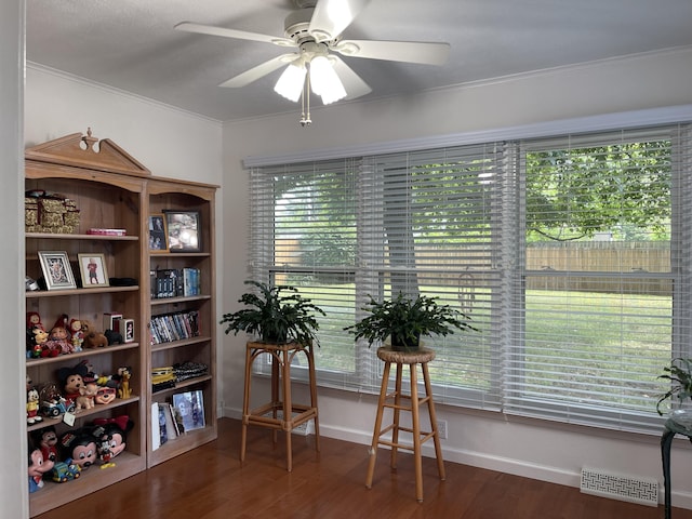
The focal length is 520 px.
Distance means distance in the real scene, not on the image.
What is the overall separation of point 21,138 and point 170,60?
2.89m

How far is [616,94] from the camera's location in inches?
117

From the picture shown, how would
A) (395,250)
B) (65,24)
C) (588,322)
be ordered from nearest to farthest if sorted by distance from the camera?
(65,24)
(588,322)
(395,250)

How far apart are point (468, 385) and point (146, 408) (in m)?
2.10

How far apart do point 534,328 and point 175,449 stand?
8.30 feet

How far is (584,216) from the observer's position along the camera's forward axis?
3.06 m

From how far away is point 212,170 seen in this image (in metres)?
4.35

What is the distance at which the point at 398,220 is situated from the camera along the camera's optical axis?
3.63 meters

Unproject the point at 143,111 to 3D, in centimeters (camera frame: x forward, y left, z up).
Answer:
(376, 148, 108)

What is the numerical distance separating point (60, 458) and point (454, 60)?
326cm

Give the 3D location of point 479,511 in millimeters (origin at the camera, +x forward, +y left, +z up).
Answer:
(2799, -725, -1371)

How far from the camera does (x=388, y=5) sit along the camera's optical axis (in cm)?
231

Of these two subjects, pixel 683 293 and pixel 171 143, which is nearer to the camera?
pixel 683 293

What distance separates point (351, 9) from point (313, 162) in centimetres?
223

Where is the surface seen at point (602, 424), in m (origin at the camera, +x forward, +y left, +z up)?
(2.99, -1.49, -0.96)

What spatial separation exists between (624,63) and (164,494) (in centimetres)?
363

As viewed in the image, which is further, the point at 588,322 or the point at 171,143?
the point at 171,143

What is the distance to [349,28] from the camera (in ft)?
8.38

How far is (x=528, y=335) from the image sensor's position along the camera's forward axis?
10.7ft

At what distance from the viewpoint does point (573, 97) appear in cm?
309

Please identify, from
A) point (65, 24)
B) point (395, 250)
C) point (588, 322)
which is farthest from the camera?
point (395, 250)

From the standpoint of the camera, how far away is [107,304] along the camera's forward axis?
11.2 feet

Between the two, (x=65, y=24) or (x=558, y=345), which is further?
(x=558, y=345)
